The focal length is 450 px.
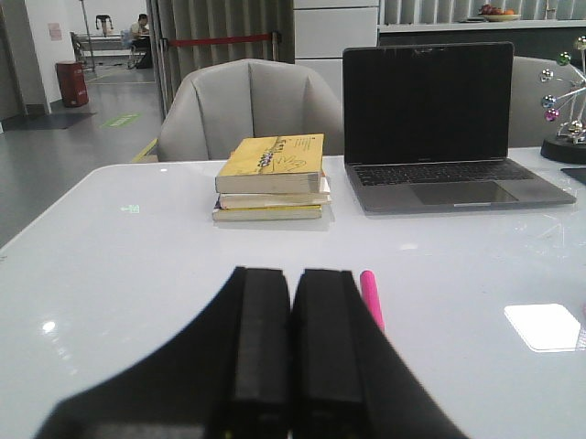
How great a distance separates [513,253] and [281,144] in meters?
0.39

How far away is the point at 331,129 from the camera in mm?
1098

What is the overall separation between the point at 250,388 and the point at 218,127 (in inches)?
43.72

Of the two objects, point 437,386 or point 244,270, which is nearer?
point 244,270

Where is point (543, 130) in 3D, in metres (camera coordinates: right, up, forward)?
(0.582, 0.161, 1.057)

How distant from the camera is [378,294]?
1.490 ft

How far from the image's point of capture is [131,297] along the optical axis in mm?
463

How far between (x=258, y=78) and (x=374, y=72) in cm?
45.6

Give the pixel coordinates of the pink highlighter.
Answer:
(371, 298)

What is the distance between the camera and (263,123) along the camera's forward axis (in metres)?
1.19

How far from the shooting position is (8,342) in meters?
0.40

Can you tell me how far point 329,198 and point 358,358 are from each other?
556 mm

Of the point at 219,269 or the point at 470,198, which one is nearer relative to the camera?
the point at 219,269

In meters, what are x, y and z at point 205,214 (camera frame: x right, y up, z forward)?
(-0.129, -0.022, 0.657)

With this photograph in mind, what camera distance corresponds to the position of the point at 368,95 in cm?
80.0

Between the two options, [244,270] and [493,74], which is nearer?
[244,270]

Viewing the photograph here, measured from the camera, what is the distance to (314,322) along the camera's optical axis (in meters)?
0.09

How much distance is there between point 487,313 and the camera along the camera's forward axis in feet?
1.38
